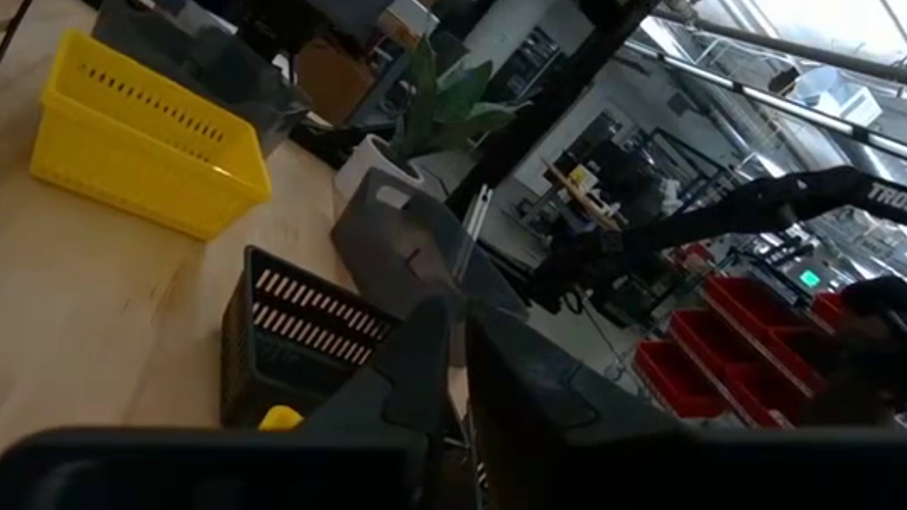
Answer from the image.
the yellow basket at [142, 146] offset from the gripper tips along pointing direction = 0.247 m.
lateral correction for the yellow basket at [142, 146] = Left.
